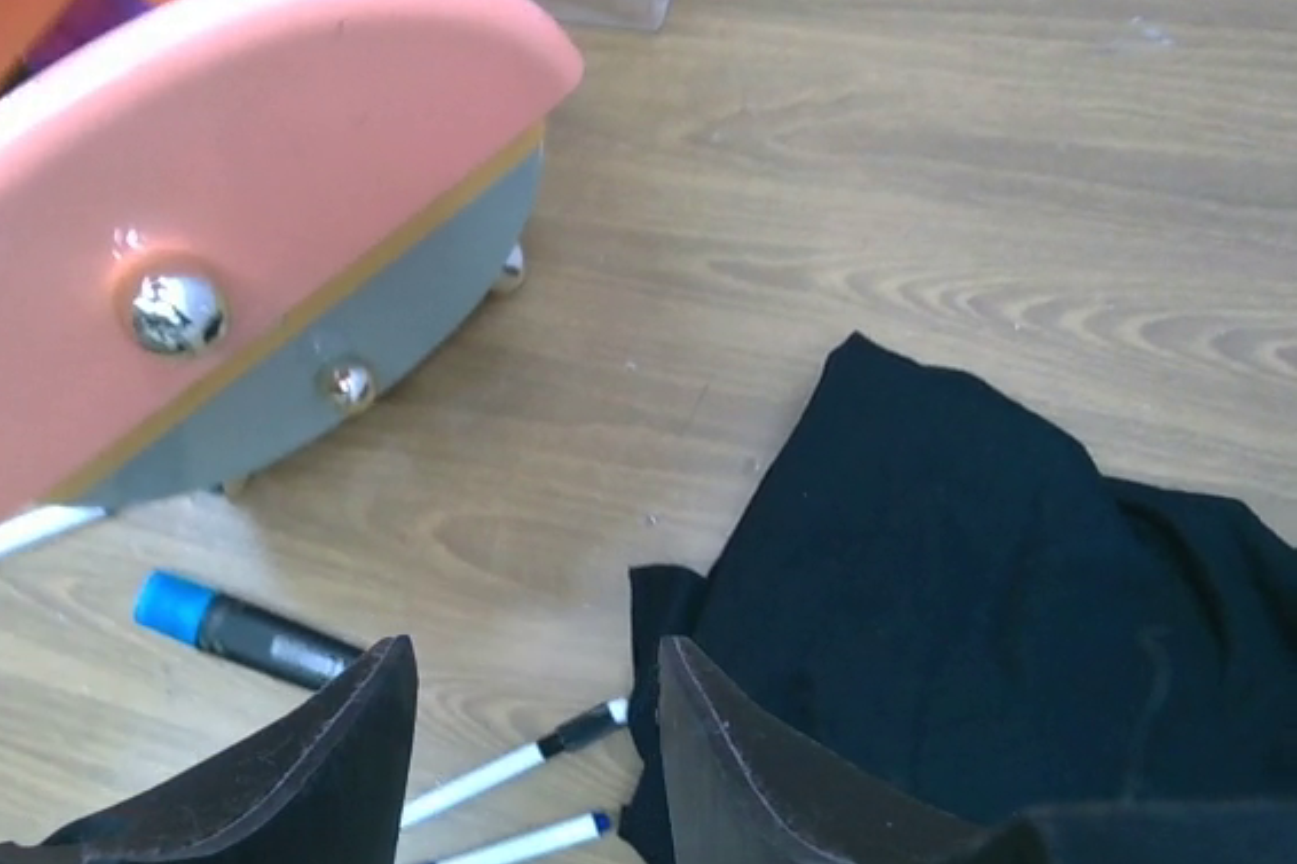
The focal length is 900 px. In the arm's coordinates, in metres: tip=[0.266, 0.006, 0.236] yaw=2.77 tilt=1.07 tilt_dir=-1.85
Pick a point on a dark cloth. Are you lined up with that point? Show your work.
Dark cloth: at (1009, 626)
Spot straight below the gripper: (644, 692)
Gap right in the picture ≈ 0.136 m
Gap up in the picture ≈ 0.021 m
Picture right, in the arm's axes = (cos(yaw), sin(yaw)) = (cos(2.77), sin(2.77)) = (-0.932, 0.363)
Picture up, in the arm's axes = (-sin(yaw), cos(yaw)) = (-0.363, -0.932)
Move = gap right × picture right + gap up × picture up = 0.136 × (-0.932, 0.363) + 0.021 × (-0.363, -0.932) = (-0.134, 0.030) m
Goal = tip + move = (0.266, 0.006) + (-0.134, 0.030) = (0.132, 0.036) m
Distance to move = √((-0.134)² + 0.030²) = 0.137 m
Lined up (within 0.02 m)? 0.137 ≥ 0.02, so no
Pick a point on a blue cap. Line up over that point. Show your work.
Blue cap: at (175, 603)
Spot straight below the gripper: (644, 692)
Gap right in the picture ≈ -0.201 m
Gap up in the picture ≈ 0.040 m
Picture right, in the arm's axes = (cos(yaw), sin(yaw)) = (cos(2.77), sin(2.77)) = (-0.932, 0.363)
Picture up, in the arm's axes = (-sin(yaw), cos(yaw)) = (-0.363, -0.932)
Move = gap right × picture right + gap up × picture up = -0.201 × (-0.932, 0.363) + 0.040 × (-0.363, -0.932) = (0.173, -0.110) m
Goal = tip + move = (0.266, 0.006) + (0.173, -0.110) = (0.439, -0.104) m
Distance to move = √(0.173² + (-0.110)²) = 0.205 m
Lined up to begin with (within 0.02 m)? 0.205 ≥ 0.02, so no
